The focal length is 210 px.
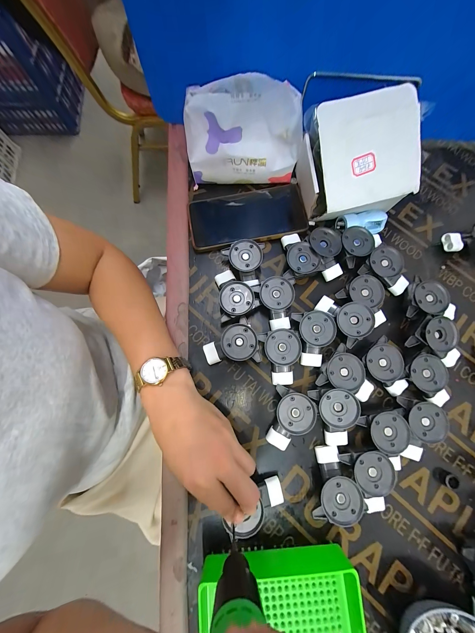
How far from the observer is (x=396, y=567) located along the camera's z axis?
23.4cm

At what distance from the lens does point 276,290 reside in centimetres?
26.9

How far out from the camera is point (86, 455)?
0.868ft

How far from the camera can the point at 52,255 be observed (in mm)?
212

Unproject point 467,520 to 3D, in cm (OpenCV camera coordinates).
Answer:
(26.1, 23.2, 24.4)

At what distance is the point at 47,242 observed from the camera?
8.23 inches

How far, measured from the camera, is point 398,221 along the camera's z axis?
0.32 m

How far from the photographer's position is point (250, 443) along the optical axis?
25.6cm

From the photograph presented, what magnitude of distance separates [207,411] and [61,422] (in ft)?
0.45

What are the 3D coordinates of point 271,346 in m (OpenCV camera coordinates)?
(0.040, 0.036, 0.255)

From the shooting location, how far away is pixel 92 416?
250mm

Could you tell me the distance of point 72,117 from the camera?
42.58 inches

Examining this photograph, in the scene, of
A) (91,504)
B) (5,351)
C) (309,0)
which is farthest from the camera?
(91,504)

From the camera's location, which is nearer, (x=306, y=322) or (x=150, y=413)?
(x=150, y=413)

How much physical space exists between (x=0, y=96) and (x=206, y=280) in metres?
1.61

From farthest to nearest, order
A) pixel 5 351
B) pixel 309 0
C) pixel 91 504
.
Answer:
pixel 91 504 → pixel 309 0 → pixel 5 351

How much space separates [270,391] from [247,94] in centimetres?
34.1

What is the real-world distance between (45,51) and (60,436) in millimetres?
1541

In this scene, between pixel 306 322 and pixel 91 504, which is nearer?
pixel 306 322

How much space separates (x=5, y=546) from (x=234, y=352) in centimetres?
23.5

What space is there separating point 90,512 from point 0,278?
45.7 centimetres

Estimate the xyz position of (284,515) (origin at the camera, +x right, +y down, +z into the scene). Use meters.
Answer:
(0.053, 0.225, 0.243)
